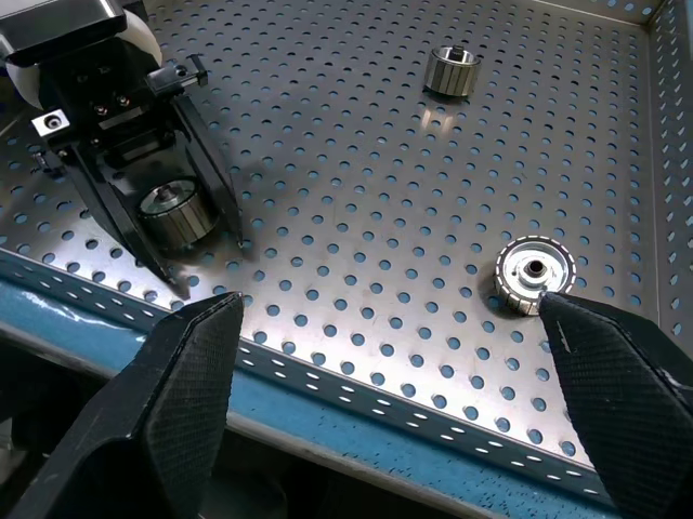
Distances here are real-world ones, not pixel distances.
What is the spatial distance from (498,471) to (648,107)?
29.4 centimetres

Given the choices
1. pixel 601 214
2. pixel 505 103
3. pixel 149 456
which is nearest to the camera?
pixel 149 456

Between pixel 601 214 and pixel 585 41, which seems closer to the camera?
pixel 601 214

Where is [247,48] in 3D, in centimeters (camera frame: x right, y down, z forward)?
(-7.1, -16.1, 32.1)

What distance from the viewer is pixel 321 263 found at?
233 mm

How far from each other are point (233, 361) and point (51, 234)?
7.30 inches

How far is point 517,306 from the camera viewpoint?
0.716ft

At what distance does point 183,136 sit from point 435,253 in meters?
0.169

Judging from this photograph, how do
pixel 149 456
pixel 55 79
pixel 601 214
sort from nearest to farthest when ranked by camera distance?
1. pixel 149 456
2. pixel 55 79
3. pixel 601 214

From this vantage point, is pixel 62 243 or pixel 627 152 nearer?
pixel 62 243

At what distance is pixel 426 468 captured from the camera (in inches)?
7.25

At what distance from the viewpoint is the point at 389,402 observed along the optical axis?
0.626ft

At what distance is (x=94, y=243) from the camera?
0.225 m

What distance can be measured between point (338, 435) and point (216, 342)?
122mm

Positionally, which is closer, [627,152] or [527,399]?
[527,399]

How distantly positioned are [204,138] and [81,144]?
5.6 cm

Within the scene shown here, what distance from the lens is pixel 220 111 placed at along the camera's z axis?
28.4 cm

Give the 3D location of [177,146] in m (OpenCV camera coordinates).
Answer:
(-0.103, -0.071, 0.265)

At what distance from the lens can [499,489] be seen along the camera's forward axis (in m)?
0.182

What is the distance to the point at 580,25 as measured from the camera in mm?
369

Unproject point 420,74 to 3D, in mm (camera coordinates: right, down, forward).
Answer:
(60, -140, 319)

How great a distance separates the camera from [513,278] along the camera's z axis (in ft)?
0.702

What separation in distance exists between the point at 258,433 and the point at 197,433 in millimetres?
127
